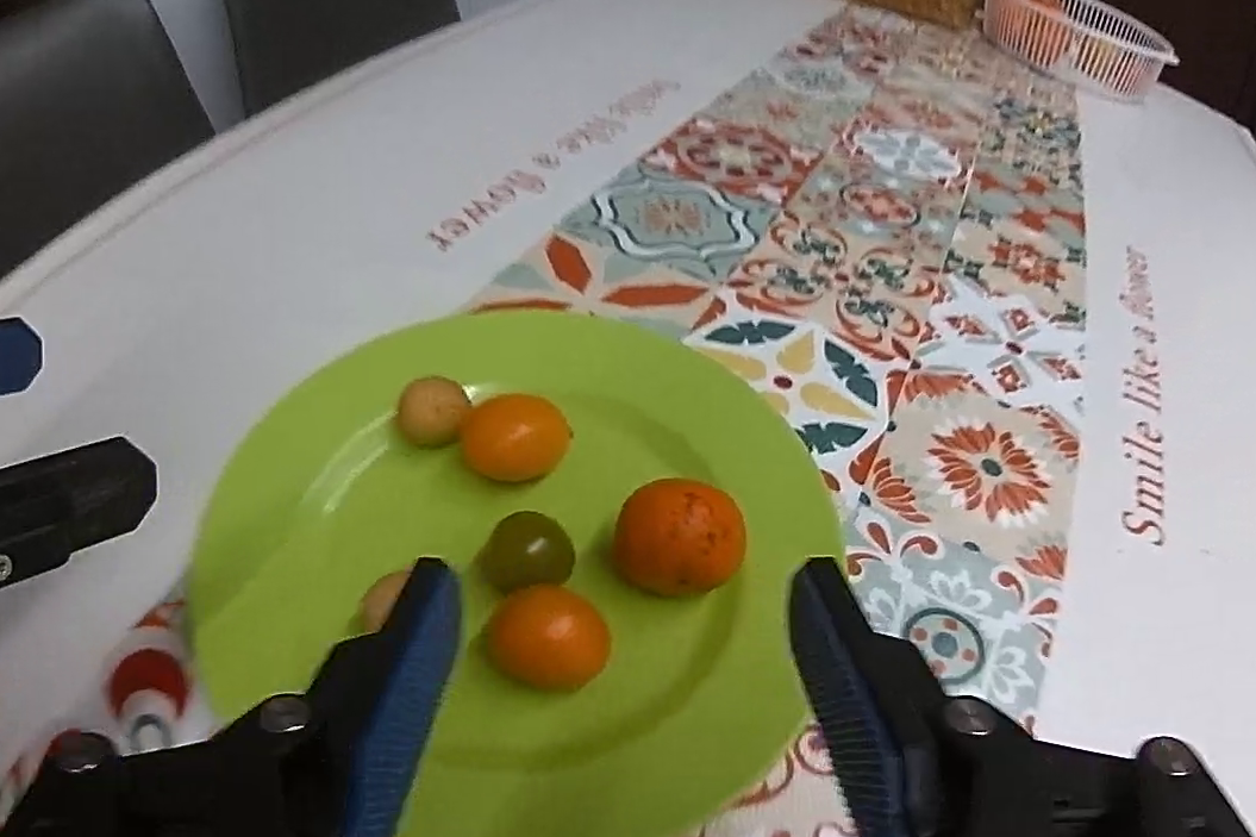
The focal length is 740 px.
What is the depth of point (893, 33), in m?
0.72
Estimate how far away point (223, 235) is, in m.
0.39
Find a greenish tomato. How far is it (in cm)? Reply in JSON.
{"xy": [529, 550], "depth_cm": 21.9}
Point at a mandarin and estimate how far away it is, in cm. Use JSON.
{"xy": [678, 538], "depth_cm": 21.3}
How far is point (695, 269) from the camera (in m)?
0.37
